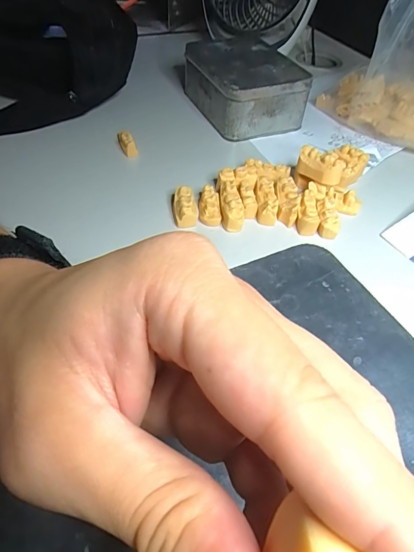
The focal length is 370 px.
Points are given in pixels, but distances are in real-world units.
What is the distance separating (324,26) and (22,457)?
662mm

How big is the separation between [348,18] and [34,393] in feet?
2.178

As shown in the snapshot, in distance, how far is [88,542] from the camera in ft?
0.500

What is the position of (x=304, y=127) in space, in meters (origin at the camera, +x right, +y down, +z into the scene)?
(0.104, -0.157, 0.392)

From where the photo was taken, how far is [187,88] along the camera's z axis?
1.358 feet

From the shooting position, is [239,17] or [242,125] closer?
[242,125]

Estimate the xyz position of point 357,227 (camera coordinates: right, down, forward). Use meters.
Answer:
(0.122, -0.039, 0.299)

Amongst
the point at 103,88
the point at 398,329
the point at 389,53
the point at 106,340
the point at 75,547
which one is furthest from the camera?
the point at 103,88

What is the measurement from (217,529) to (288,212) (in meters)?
0.244

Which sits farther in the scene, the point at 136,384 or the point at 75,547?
the point at 75,547

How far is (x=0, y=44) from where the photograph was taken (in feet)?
1.186

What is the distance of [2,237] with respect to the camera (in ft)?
0.488

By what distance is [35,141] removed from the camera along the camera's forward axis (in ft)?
1.213

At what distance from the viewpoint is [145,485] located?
0.075m

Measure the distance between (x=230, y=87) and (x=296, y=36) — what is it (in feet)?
0.682

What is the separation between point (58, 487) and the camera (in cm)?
7.6

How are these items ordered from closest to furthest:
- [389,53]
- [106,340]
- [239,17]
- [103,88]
[106,340]
[389,53]
[103,88]
[239,17]

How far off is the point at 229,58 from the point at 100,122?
0.153m

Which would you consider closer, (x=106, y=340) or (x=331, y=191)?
(x=106, y=340)

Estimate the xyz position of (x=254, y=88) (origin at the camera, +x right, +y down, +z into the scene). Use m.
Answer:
(0.043, -0.168, 0.332)

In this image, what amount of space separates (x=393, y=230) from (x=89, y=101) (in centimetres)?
31.1

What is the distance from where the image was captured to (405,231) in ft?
0.944

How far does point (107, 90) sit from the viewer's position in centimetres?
37.9
